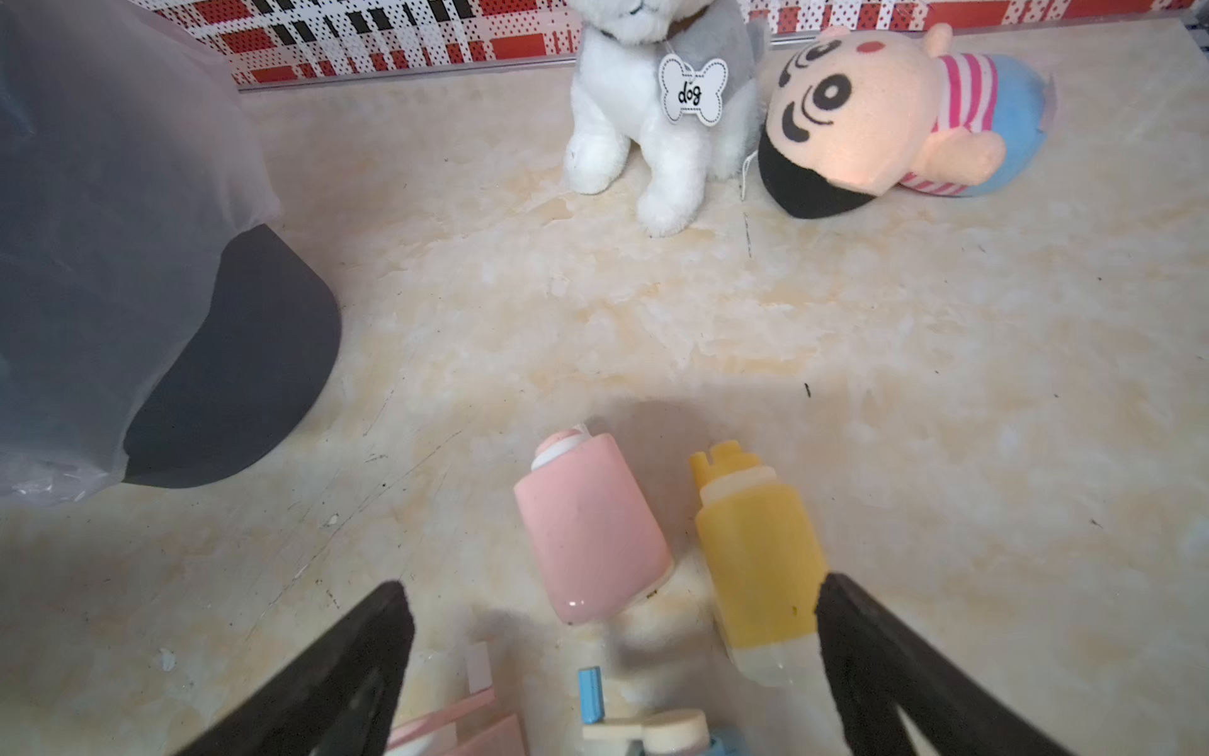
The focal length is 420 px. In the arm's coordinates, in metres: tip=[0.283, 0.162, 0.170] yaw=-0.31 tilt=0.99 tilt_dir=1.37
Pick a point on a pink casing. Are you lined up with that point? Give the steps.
Pink casing: pixel (602, 552)
Where the gripper would land, going straight down: (659, 626)
Error right in the image ≈ -0.018 m
Error up in the image ≈ 0.025 m
Image right, in the arm's axes = (cos(yaw), sin(yaw)) = (cos(-0.31), sin(-0.31)) = (0.952, -0.305)
Image up, in the arm's axes = (-sin(yaw), cos(yaw)) = (0.305, 0.952)
Move = error right × image right + error up × image up = -0.018 × (0.952, -0.305) + 0.025 × (0.305, 0.952) = (-0.010, 0.029) m
Goal = tip + move = (0.283, 0.162) + (-0.010, 0.029) = (0.273, 0.191) m
Length of the move = √((-0.010)² + 0.029²) = 0.031 m
Lined up (within 0.02 m)? 0.031 ≥ 0.02, so no
